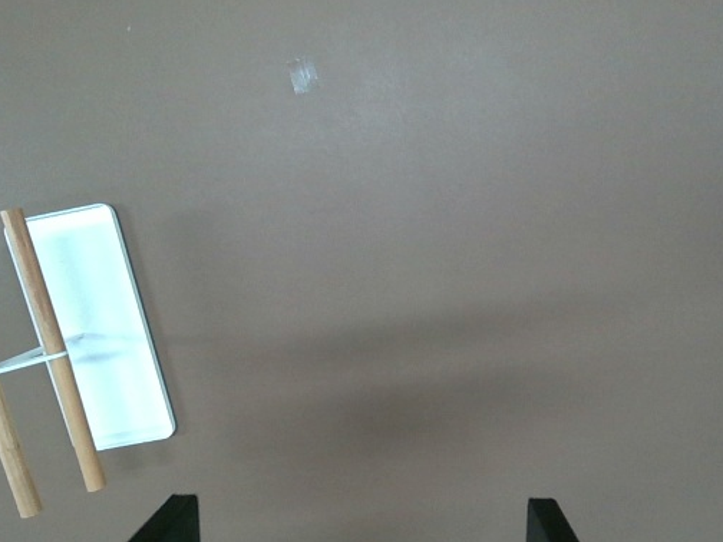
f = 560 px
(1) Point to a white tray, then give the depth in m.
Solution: (x=104, y=326), 0.570m
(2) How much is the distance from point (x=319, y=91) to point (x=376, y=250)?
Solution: 0.158m
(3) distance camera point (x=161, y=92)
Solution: 0.541m
